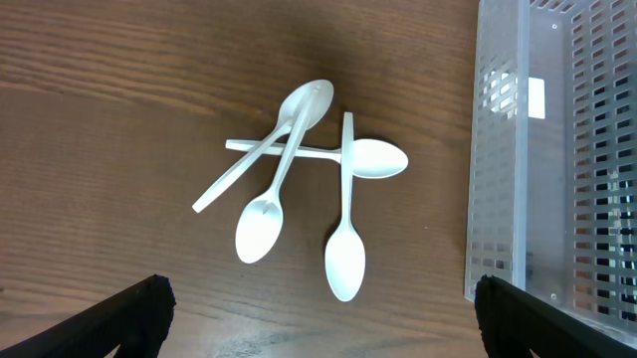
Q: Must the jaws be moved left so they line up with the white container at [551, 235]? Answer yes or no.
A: no
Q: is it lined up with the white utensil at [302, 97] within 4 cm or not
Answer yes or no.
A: yes
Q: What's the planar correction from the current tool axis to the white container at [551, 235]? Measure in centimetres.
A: right by 23.0 and down by 11.7
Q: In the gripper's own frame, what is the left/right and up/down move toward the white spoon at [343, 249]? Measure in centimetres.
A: right by 2.1 and down by 10.8
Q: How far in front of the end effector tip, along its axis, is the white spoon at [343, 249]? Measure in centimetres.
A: 15.8
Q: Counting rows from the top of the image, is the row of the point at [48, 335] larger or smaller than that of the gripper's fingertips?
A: larger
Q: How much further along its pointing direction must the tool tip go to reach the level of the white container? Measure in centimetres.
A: 19.0
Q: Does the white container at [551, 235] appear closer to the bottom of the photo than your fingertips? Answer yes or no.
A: no
